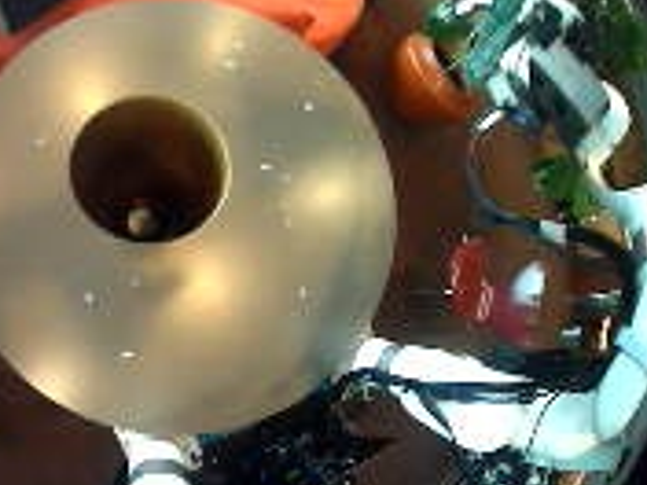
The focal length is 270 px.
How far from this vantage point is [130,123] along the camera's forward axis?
0.154 meters

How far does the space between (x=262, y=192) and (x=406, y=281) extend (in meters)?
1.536

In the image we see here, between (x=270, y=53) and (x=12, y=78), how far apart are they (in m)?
0.552

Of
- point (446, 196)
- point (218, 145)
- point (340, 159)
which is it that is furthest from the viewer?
point (446, 196)

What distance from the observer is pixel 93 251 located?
12.05 inches

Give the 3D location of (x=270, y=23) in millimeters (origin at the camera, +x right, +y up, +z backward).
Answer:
(-85, 537, -557)

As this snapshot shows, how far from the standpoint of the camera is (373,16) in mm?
2200

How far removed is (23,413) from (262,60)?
163.1cm

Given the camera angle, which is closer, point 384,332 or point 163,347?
point 163,347

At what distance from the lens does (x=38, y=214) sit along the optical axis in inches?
10.04

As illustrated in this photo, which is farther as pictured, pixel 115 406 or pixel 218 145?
pixel 115 406

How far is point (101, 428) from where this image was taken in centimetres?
81.0

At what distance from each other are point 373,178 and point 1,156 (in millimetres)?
747

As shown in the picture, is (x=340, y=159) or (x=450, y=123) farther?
(x=450, y=123)

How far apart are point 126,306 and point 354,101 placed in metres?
0.676

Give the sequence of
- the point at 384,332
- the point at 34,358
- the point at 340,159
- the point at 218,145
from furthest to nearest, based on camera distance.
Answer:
the point at 384,332
the point at 340,159
the point at 34,358
the point at 218,145

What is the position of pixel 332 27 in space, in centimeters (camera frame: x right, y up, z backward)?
(13.9, 109.1, -123.2)

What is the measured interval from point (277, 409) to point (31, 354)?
1.393ft

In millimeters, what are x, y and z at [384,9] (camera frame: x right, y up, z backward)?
(849, 2305, -2371)

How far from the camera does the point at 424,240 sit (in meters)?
1.997

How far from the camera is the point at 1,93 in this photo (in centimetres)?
20.5

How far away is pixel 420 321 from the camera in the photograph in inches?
74.97

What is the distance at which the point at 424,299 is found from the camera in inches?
76.49
